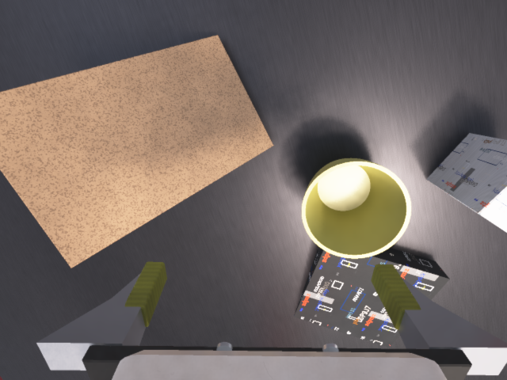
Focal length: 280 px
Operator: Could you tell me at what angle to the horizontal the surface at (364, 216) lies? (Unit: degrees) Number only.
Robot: 77
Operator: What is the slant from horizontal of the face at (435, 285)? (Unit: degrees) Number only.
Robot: 14
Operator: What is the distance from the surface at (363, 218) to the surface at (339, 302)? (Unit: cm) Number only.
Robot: 11.6
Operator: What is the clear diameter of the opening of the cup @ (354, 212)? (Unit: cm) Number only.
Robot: 8.1
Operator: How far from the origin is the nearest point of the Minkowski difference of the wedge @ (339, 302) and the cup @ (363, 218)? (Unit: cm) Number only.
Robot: 1.6
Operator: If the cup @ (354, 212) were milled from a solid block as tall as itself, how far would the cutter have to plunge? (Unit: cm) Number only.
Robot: 7.3
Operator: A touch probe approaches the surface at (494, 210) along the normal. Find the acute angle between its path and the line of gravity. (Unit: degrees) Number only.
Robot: 0
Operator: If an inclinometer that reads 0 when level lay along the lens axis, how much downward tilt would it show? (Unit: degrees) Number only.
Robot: 70
